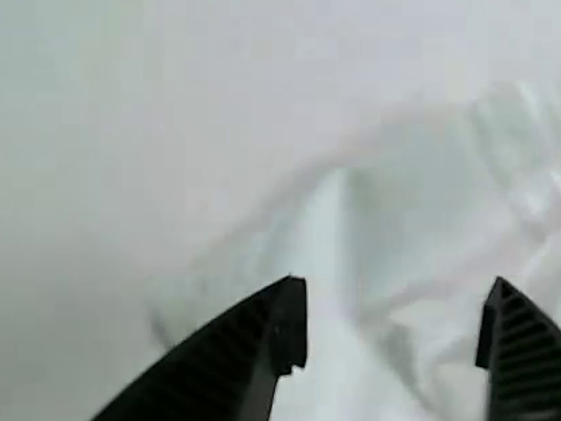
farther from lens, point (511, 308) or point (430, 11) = point (430, 11)
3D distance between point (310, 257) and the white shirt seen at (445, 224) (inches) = 2
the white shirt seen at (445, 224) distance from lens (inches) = 10
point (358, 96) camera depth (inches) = 10
